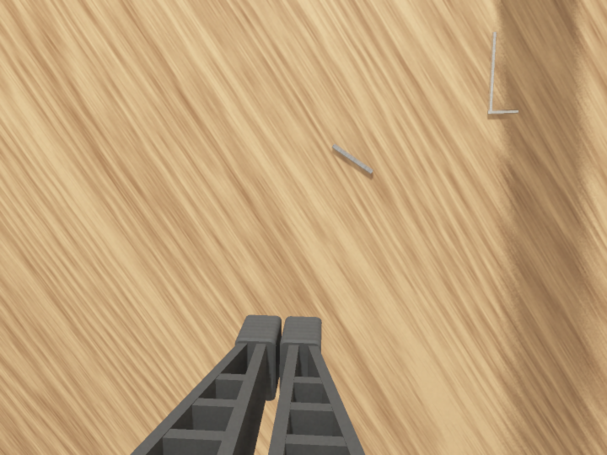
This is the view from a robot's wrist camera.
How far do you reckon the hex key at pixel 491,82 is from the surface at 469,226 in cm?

11

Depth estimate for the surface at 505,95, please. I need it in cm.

36

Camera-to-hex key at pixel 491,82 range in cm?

36

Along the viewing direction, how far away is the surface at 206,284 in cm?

43

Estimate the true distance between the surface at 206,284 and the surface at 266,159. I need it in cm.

13

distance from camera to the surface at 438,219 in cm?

39

